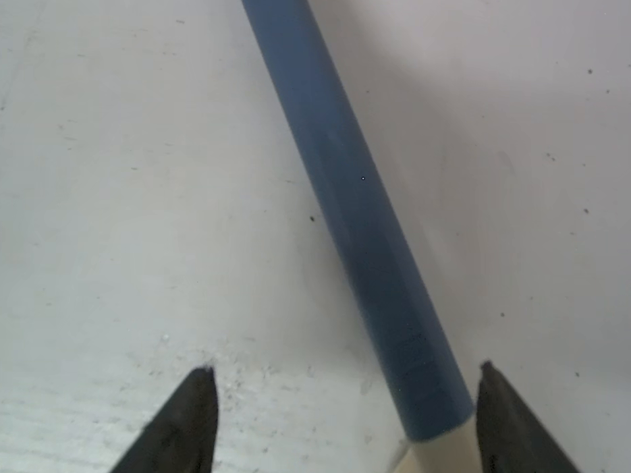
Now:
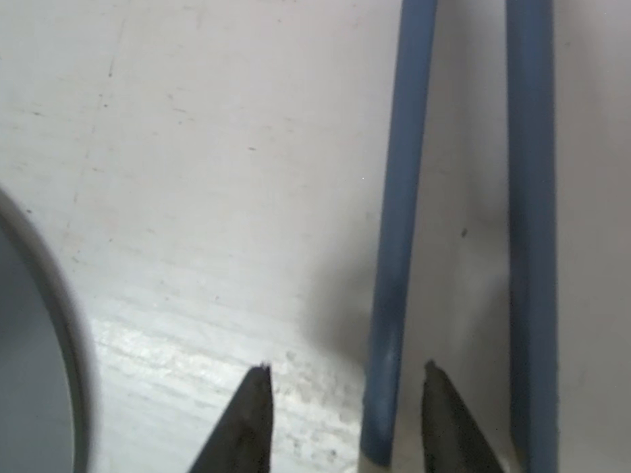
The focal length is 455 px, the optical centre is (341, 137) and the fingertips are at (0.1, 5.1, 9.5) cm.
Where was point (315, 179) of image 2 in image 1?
[189, 191]
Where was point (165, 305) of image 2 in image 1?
[46, 311]
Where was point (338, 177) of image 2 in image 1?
[208, 189]
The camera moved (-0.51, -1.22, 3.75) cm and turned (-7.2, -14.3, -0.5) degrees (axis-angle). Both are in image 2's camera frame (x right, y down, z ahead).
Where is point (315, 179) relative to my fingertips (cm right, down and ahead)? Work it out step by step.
Match in image 1: (189, 191)
Lens distortion: small
Corrected for the turn = (189, 191) rotated by (7.2, 14.3, 0.5) degrees = (308, 131)
Parallax in y = 131 - 179 = -48 px
Pixels from centre = 131 - 137 = -6 px
Depth = (focal length * move down - pixels from centre * move ahead) / parallax = (455 * (-1.22) - (-6) * 3.75) / (-48) = (-555.1 - (-22.5)) / (-48) = -532.6 / (-48) = 11.1 cm
Right of the camera = (x - centre x) * depth / focal length = (315 - 341) * 11.1 / 455 = -0.6 cm
Down from the camera = (y - centre y) * depth / focal length = (179 - 137) * 11.1 / 455 = 1.0 cm
From the fingertips = (right, down, depth) - fingertips = (-0.6, 1.0, 11.1) - (0.1, 5.1, 9.5) = (-0.7, -4.1, 1.6) cm
Between the fingers? no
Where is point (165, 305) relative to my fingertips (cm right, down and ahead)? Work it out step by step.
Match in image 1: (46, 311)
Lens distortion: small
Corrected for the turn = (46, 311) rotated by (7.2, 14.3, 0.5) degrees = (194, 231)
Parallax in y = 231 - 305 = -74 px
Pixels from centre = 231 - 137 = 94 px
Depth = (focal length * move down - pixels from centre * move ahead) / parallax = (455 * (-1.22) - 94 * 3.75) / (-74) = (-555.1 - 352.5) / (-74) = -907.6 / (-74) = 12.3 cm
Right of the camera: about -4.8 cm
Down from the camera: about 4.2 cm
From the fingertips = (right, down, depth) - fingertips = (-4.8, 4.2, 12.3) - (0.1, 5.1, 9.5) = (-4.9, -0.9, 2.8) cm
Between the fingers? no
